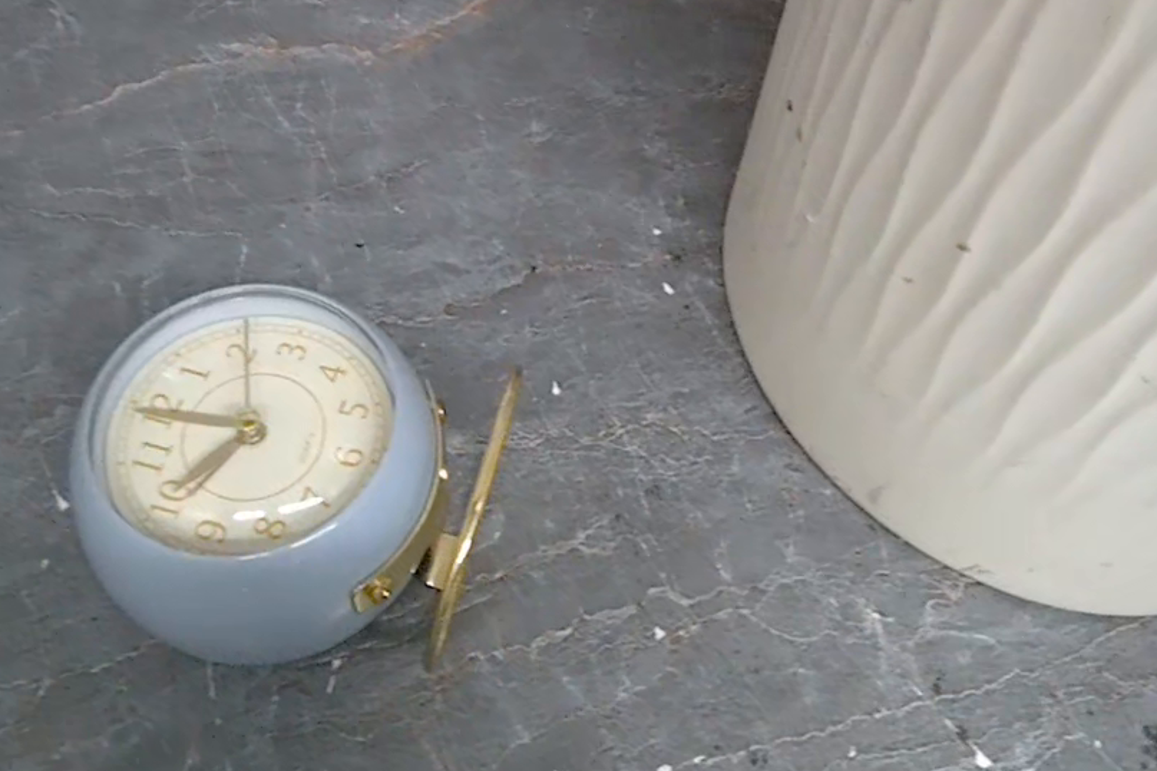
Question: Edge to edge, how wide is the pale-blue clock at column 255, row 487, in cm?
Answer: approx. 8.4 cm

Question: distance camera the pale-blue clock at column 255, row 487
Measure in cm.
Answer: approx. 22.3 cm

